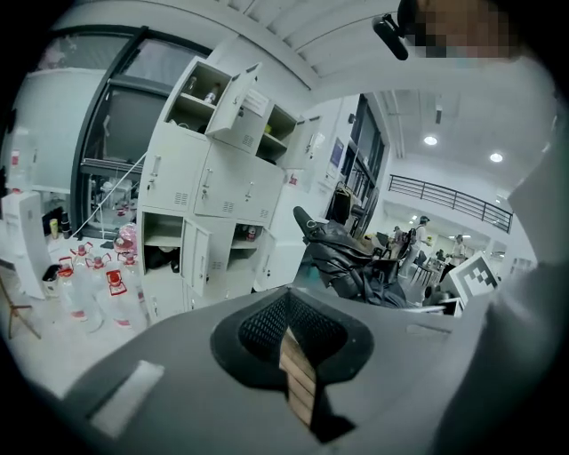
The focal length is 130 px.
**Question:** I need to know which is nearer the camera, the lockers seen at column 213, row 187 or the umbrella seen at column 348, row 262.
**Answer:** The umbrella

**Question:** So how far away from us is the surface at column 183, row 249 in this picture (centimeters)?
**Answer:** 70 centimeters

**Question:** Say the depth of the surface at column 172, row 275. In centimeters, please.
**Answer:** 73 centimeters

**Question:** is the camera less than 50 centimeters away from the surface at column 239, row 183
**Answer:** No

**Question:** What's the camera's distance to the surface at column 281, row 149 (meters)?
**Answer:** 1.03 meters

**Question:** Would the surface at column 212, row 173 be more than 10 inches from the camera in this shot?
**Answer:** Yes

